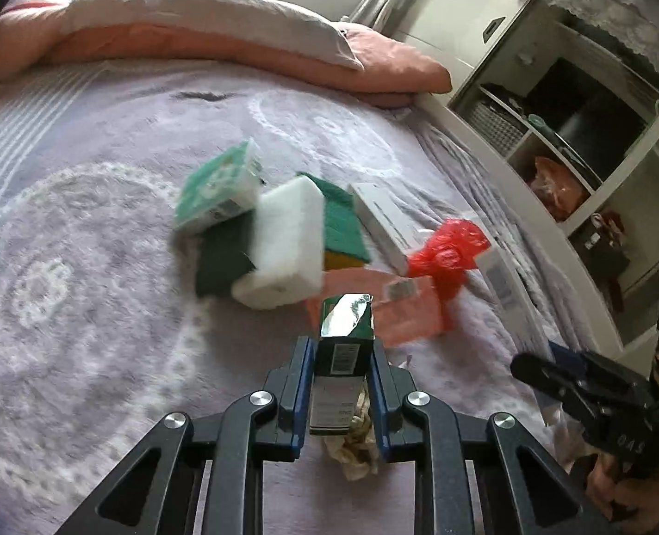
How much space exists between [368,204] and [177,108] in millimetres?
289

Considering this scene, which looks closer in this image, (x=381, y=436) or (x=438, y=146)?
(x=381, y=436)

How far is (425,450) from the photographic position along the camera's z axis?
5.8 cm

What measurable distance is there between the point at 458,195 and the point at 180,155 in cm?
48.0

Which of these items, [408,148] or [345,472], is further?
[408,148]

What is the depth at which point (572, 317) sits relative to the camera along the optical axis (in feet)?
1.107

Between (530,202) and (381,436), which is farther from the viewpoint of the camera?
(530,202)

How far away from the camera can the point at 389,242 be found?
282mm

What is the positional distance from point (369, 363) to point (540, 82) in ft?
6.164

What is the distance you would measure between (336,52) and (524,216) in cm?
55.5

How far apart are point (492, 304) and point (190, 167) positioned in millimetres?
375

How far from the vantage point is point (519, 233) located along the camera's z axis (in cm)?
44.3

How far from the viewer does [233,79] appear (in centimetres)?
42.1

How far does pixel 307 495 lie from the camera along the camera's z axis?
0.409ft

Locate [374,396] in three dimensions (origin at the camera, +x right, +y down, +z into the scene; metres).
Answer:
(0.014, 0.040, 0.081)

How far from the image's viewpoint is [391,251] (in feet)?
0.922

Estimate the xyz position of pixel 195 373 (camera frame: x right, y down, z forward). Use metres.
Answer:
(-0.079, 0.061, 0.145)

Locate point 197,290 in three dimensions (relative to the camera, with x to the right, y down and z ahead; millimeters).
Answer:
(-90, 15, 179)

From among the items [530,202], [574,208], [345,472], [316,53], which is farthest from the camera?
[574,208]

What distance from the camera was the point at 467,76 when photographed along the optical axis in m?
1.012

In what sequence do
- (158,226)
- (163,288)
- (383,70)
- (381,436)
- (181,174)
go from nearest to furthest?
(381,436), (163,288), (158,226), (181,174), (383,70)

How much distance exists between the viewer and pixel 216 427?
0.224 ft

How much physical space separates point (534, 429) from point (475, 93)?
4.678ft
